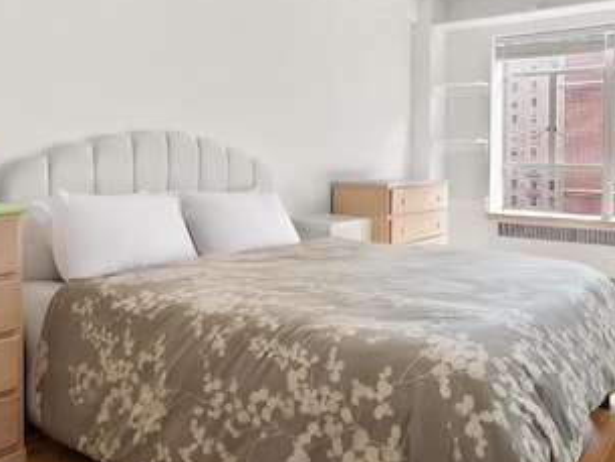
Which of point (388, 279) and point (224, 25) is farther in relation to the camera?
point (224, 25)

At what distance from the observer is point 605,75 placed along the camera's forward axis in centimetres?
434

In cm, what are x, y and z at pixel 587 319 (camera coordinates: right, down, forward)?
(102, 32, 201)

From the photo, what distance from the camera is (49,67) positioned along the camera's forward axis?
2.87 meters

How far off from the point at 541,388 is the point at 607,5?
3.79 meters

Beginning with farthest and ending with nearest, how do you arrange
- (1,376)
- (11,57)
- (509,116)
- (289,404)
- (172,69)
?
(509,116), (172,69), (11,57), (1,376), (289,404)

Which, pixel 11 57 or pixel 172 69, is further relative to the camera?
pixel 172 69

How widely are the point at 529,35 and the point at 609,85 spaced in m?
0.90

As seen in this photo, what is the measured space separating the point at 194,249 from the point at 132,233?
0.36 metres

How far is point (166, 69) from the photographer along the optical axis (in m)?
3.32

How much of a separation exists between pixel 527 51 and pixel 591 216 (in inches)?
62.6

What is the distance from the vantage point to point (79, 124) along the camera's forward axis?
118 inches

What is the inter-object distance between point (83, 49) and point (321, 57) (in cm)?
182

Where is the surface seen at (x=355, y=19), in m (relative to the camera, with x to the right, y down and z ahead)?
(0.41, -1.74, 4.54)

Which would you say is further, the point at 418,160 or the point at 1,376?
the point at 418,160

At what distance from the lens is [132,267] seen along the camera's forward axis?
104 inches

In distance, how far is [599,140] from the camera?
15.3 ft

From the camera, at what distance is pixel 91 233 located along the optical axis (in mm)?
2588

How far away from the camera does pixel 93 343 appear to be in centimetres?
222

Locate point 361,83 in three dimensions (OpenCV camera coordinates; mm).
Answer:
(467, -1233, 4665)

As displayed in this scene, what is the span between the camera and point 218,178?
11.6 ft

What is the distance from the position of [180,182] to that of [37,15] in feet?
3.51

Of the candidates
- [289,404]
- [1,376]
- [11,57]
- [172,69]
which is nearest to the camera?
[289,404]
